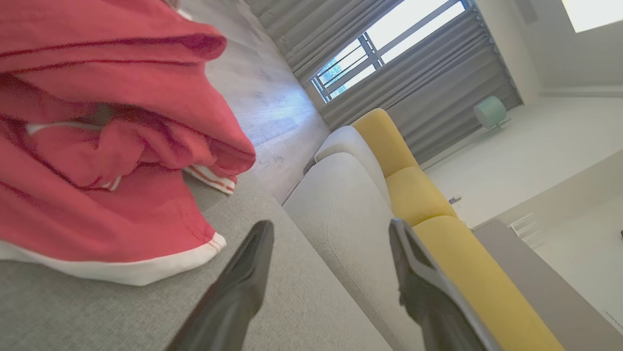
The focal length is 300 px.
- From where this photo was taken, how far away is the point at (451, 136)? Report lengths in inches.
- Roughly 141.0 inches.
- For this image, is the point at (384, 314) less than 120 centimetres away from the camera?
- Yep
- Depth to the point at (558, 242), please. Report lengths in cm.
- 165.4 centimetres or so.
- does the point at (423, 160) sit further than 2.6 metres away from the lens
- Yep
